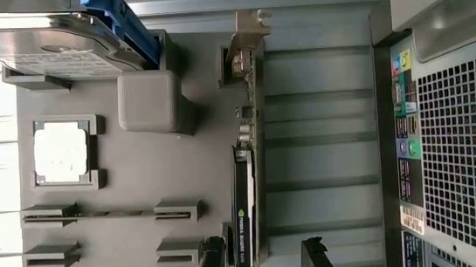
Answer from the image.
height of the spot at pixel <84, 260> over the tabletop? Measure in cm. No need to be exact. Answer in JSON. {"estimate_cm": 0}
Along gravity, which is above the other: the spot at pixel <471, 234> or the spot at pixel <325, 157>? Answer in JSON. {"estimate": "spot at pixel <471, 234>"}
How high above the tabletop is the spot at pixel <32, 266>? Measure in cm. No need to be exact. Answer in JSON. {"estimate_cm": 2}
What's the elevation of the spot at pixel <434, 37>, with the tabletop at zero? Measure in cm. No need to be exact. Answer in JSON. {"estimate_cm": 8}
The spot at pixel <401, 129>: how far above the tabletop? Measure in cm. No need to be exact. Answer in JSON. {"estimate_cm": 3}
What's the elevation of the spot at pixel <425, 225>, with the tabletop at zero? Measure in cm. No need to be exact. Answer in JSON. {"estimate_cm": 6}
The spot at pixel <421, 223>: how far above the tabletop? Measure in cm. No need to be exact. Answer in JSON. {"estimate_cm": 5}
